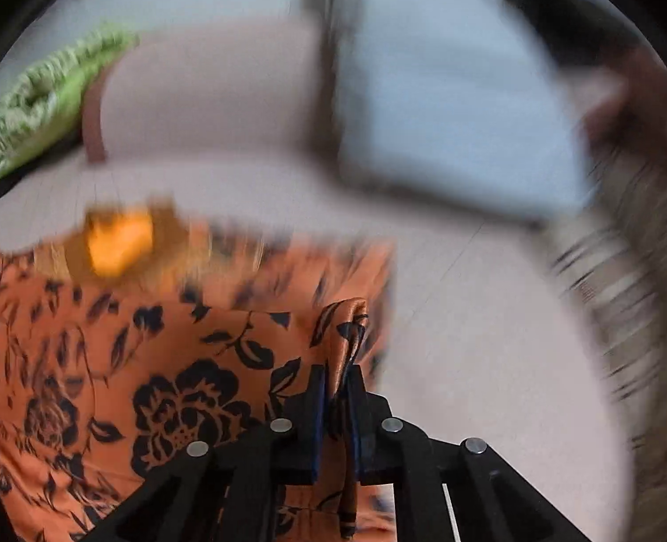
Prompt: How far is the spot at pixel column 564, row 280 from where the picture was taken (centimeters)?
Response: 27.1 cm

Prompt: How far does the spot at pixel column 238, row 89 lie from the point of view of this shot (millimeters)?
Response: 275 mm

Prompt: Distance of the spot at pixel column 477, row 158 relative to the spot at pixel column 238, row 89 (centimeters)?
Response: 28.7 cm

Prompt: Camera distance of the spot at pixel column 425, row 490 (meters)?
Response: 0.043 m

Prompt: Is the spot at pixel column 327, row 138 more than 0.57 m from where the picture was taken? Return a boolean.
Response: false

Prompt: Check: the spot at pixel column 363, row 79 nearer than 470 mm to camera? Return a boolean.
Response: true

